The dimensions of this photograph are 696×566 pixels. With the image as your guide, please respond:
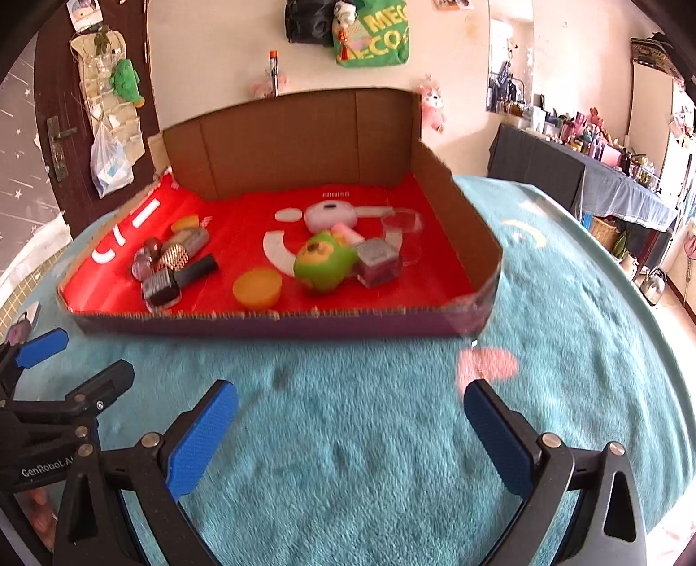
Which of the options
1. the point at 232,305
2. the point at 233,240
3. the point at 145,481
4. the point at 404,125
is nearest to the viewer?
the point at 145,481

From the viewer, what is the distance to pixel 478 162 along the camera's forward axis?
4.375ft

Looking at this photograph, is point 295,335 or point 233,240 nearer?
point 295,335

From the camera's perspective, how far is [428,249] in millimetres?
236

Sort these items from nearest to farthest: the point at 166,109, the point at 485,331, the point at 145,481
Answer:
1. the point at 145,481
2. the point at 485,331
3. the point at 166,109

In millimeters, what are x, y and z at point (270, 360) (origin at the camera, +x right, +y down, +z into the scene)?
(-50, 49, 167)

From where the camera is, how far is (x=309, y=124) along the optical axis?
30.6cm

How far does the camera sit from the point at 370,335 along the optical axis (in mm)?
170

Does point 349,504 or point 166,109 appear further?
point 166,109

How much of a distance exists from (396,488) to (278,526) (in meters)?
0.061

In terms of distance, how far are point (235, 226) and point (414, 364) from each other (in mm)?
248

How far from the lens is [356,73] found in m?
1.024

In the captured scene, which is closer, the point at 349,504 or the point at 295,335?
the point at 349,504

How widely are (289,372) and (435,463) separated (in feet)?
0.329

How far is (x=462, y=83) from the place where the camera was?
1039mm

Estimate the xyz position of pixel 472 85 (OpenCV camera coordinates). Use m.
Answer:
(0.633, -1.031, 1.041)

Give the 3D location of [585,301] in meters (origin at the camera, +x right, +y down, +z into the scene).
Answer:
(0.228, 0.012, 0.190)

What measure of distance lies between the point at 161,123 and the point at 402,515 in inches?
68.19

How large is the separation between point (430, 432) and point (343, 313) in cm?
7.9

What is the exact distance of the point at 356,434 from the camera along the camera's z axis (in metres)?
0.128

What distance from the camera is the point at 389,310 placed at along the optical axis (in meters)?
0.139

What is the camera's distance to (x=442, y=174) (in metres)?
0.210

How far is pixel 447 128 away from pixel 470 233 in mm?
1380
